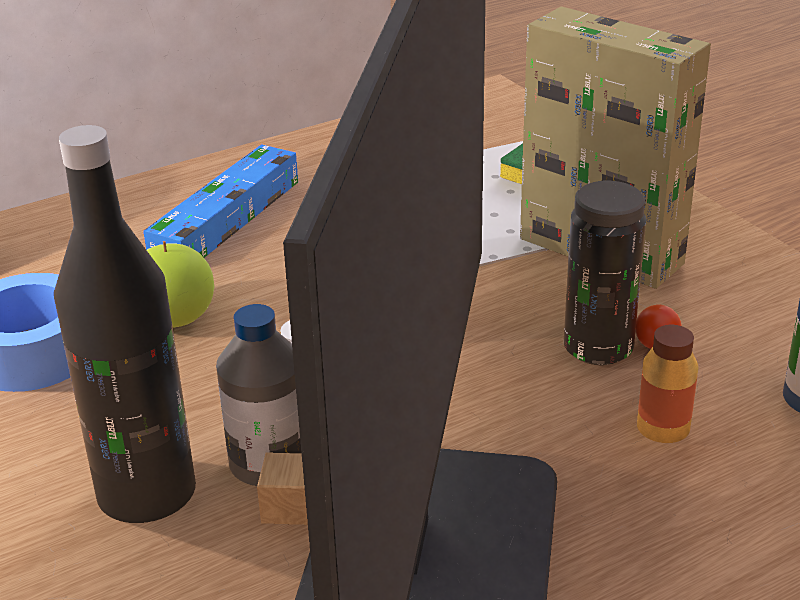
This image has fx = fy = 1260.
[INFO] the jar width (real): 59 millimetres
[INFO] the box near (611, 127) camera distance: 1132 millimetres
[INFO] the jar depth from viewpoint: 1033 millimetres
